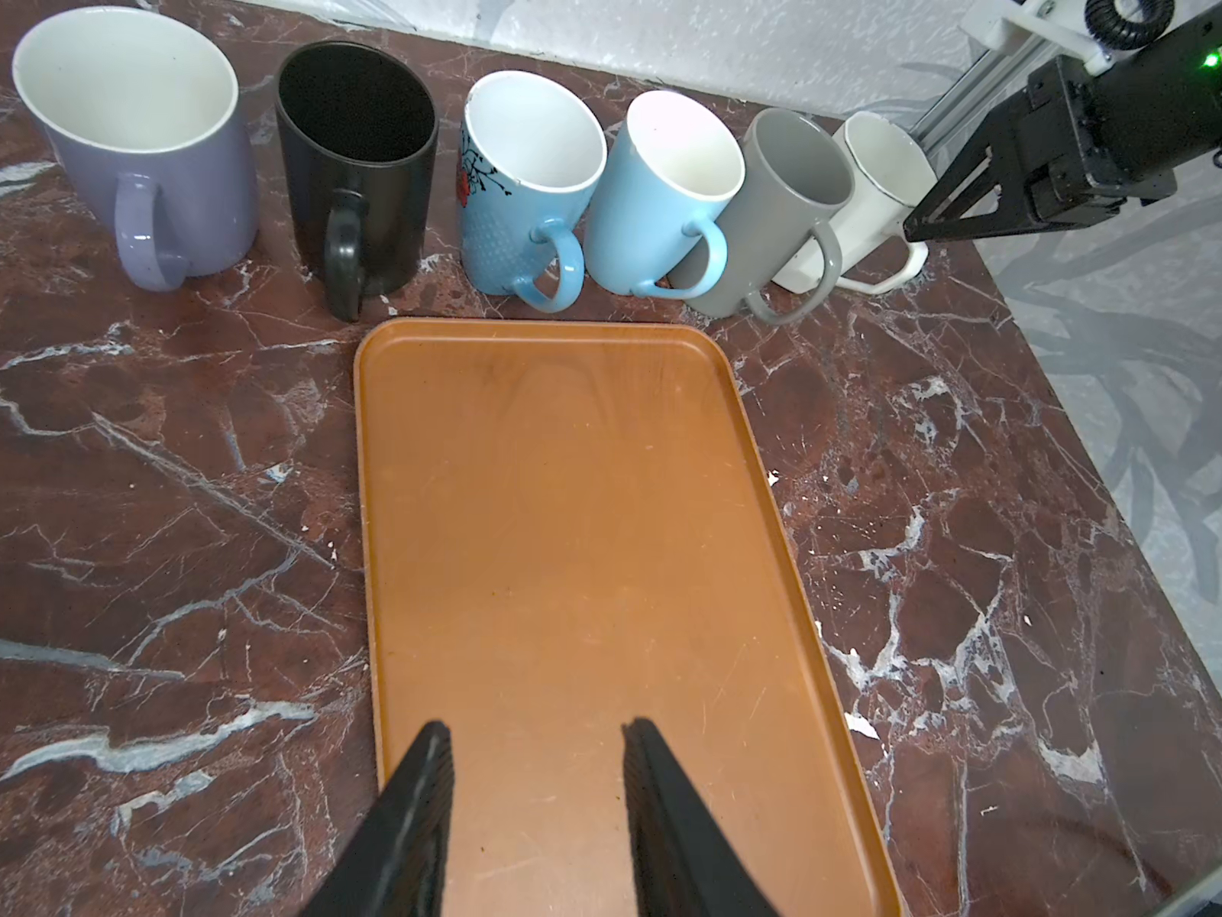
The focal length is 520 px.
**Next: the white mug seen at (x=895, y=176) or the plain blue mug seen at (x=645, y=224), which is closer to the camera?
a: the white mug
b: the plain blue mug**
b

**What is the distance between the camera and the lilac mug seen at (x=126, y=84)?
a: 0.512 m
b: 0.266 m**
b

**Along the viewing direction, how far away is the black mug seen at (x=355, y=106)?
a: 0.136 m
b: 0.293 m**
b

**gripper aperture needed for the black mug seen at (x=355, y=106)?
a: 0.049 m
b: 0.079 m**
b

